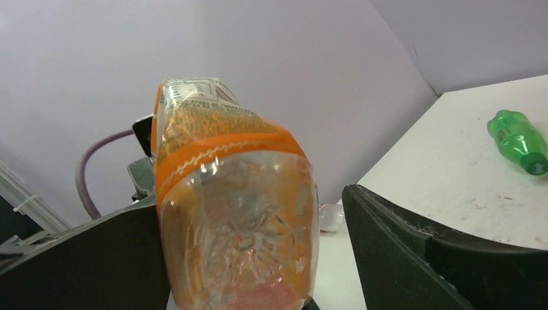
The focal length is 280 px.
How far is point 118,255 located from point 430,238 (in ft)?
0.287

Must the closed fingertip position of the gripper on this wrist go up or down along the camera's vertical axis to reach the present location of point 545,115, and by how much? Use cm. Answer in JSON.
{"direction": "up", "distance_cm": 9.2}

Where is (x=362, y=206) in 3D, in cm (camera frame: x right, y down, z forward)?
(3.9, 2.2, 12.0)

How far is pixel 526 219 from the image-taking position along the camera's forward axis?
395 mm

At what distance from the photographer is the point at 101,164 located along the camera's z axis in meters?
0.672

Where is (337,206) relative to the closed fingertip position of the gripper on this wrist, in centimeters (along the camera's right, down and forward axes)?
(17.2, 11.6, 58.1)

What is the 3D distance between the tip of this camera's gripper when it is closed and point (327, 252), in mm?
558

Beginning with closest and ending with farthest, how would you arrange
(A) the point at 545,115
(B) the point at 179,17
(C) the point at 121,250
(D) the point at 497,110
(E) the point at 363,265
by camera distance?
(C) the point at 121,250
(E) the point at 363,265
(A) the point at 545,115
(D) the point at 497,110
(B) the point at 179,17

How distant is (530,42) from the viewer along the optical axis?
60.1 cm

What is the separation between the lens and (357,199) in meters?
0.129

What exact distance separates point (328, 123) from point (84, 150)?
0.639 meters

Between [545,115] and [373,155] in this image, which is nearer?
[545,115]

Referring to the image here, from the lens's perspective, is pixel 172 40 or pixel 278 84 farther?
pixel 278 84

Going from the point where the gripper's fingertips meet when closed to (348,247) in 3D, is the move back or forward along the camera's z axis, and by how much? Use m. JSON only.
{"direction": "forward", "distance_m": 0.466}

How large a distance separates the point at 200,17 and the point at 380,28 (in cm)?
53.3

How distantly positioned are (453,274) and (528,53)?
810mm

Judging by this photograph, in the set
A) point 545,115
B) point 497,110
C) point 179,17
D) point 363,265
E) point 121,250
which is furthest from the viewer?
point 179,17

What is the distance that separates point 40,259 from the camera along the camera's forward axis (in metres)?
0.053

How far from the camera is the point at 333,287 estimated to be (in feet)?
1.806

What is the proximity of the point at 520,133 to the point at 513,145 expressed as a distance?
2.4cm

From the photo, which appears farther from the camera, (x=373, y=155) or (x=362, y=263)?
(x=373, y=155)

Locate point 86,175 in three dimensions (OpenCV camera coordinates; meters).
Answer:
(-0.443, 0.051, 0.665)

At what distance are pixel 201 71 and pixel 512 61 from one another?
2.467 feet

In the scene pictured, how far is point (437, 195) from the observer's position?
1.803ft

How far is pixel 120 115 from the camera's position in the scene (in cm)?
68.1

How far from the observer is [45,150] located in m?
0.645

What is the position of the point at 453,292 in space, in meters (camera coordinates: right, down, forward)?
(0.040, 0.031, 0.062)
